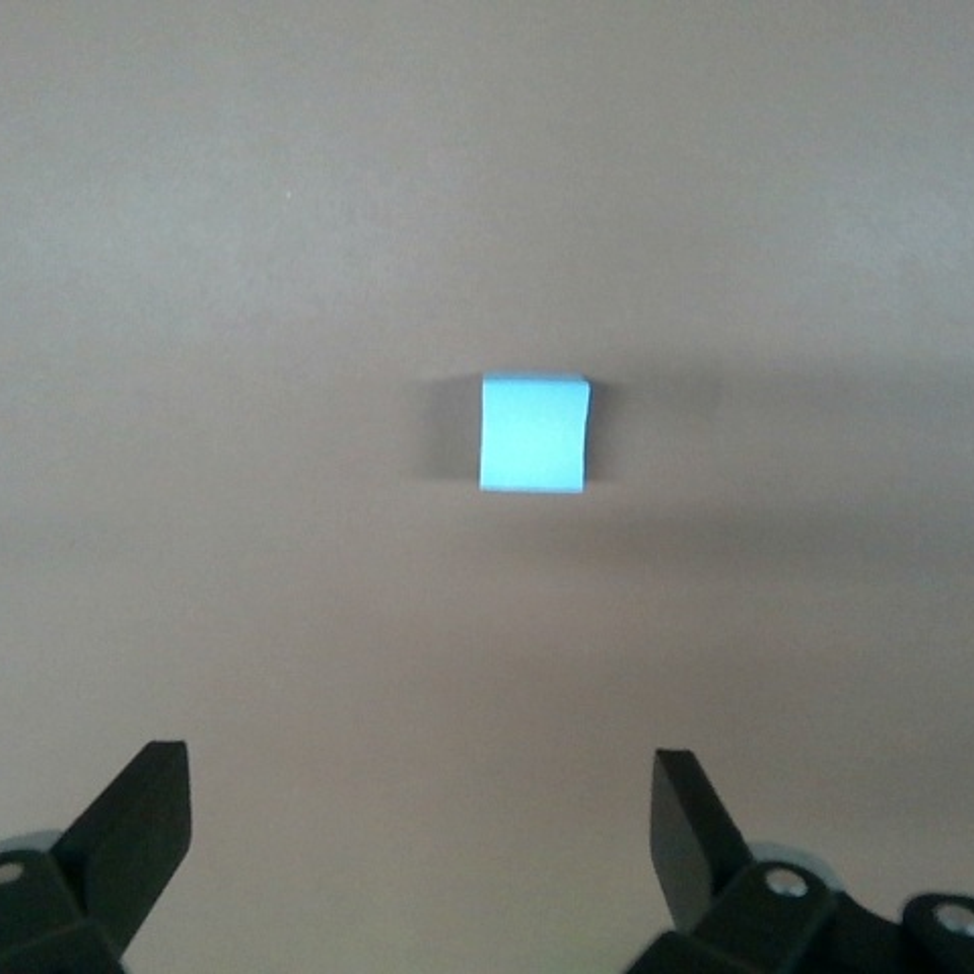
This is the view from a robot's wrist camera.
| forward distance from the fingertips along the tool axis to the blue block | 28.5 cm. |
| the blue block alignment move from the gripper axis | Right 4.5 cm; up 8.3 cm. |
